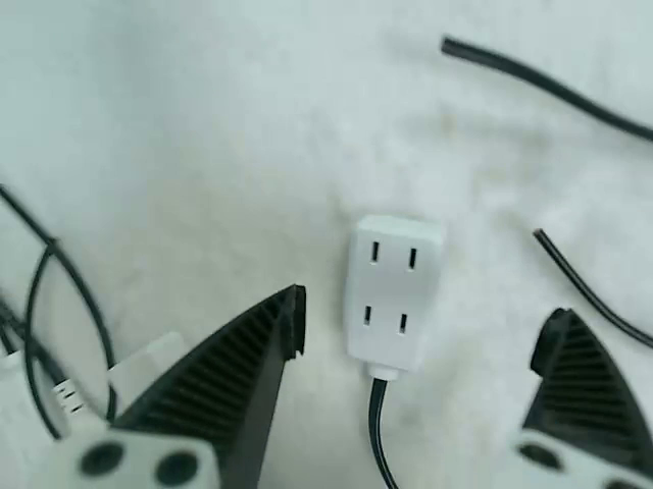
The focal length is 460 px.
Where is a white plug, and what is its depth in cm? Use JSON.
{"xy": [395, 254], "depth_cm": 16.1}
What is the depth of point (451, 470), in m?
0.178
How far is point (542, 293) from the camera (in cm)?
15.6
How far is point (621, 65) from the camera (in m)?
0.135
